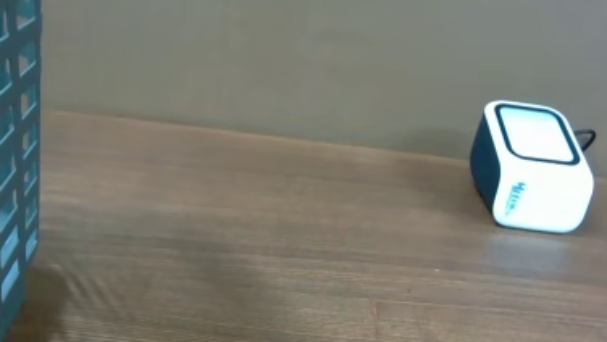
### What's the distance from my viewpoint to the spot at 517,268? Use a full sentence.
The spot at 517,268 appears at a camera distance of 0.452 m.

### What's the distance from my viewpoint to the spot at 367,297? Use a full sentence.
The spot at 367,297 appears at a camera distance of 0.389 m.

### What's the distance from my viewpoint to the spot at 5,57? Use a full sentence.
The spot at 5,57 appears at a camera distance of 0.227 m.

